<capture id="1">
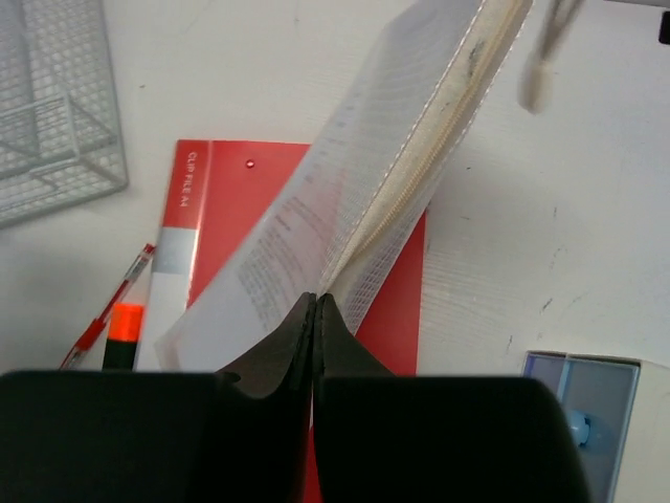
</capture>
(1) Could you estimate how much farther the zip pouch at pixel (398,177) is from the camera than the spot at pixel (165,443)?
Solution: approx. 14 cm
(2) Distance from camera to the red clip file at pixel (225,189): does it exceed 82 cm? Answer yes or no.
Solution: no
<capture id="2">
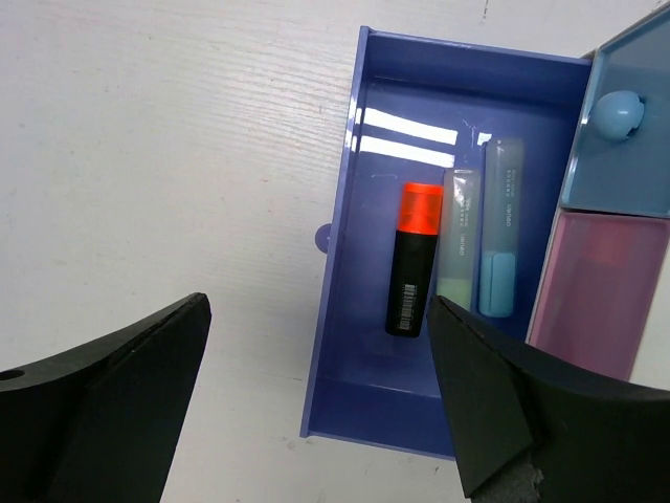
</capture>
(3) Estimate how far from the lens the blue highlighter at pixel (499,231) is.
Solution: approx. 27 cm
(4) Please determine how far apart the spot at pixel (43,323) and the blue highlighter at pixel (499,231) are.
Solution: approx. 35 cm
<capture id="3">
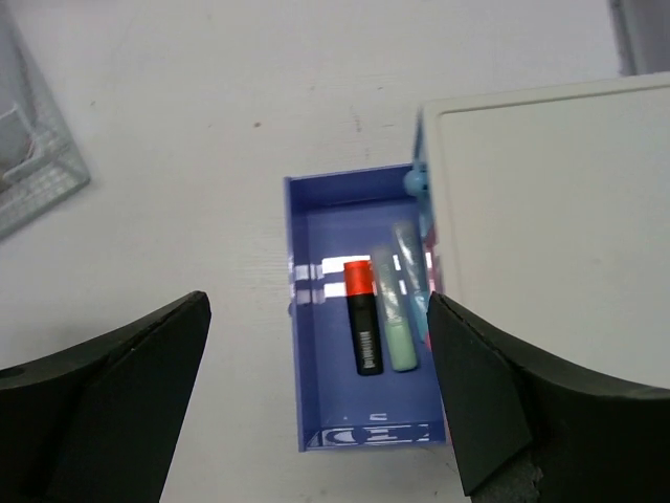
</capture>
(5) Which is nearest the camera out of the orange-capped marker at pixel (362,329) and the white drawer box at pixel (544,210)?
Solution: the white drawer box
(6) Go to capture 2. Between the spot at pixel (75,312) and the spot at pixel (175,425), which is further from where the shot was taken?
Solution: the spot at pixel (75,312)
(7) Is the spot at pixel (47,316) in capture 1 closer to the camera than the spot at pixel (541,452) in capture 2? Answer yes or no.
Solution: no
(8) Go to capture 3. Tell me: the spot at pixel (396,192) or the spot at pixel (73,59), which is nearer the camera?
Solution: the spot at pixel (396,192)
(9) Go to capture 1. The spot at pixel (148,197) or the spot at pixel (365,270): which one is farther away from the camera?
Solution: the spot at pixel (148,197)
